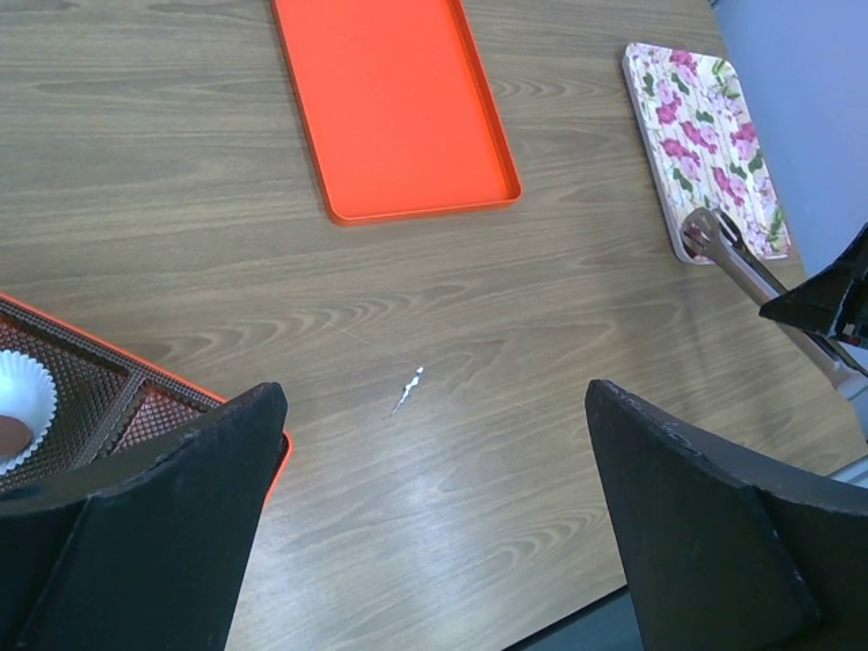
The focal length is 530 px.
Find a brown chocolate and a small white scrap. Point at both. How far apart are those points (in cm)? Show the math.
Brown chocolate: pixel (16, 434), depth ≈ 31.6 cm
Small white scrap: pixel (414, 383), depth ≈ 45.7 cm
Gap in the image plane ≈ 23.4 cm
Depth gap = 45.7 − 31.6 = 14.1 cm
Total distance = √(gap in the image plane² + depth gap²) = √(23.4² + 14.1²) = 27.3 cm
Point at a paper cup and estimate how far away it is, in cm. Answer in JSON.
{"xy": [29, 393], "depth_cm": 32.1}
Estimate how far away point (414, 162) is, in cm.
50.7
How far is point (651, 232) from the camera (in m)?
0.623
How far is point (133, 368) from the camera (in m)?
0.330
